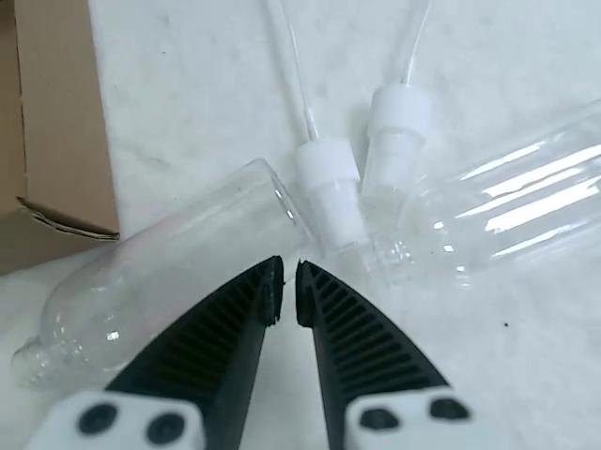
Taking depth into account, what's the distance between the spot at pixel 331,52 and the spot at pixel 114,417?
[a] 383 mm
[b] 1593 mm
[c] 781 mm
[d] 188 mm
d
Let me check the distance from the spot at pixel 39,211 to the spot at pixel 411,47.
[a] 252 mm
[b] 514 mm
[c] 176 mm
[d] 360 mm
c
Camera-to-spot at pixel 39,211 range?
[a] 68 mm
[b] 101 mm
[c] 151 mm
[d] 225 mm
c
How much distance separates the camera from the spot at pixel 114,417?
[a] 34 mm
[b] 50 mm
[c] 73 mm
c
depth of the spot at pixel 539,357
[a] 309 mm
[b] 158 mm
b
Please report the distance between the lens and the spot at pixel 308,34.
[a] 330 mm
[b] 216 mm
b
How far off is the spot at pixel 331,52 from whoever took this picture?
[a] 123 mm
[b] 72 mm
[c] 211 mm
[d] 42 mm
c
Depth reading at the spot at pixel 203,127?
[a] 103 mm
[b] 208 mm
b
